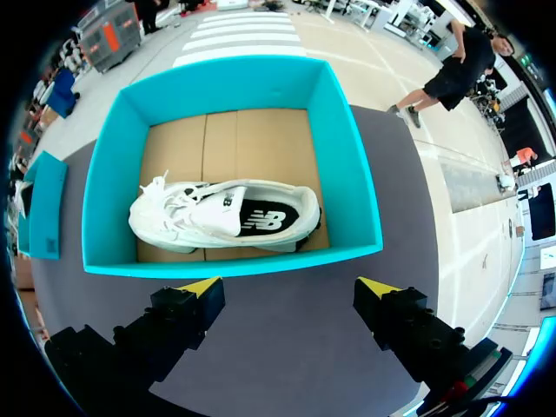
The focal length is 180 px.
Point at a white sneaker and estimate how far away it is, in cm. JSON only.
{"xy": [182, 217], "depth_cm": 18.9}
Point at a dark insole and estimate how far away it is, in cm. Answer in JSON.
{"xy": [261, 217], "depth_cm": 25.2}
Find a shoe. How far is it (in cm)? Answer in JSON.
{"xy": [413, 115], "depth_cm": 147.4}
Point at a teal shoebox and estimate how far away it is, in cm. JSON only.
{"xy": [246, 82], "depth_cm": 25.0}
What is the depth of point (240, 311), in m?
0.265
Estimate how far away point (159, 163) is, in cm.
27.8
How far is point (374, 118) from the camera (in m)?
0.391
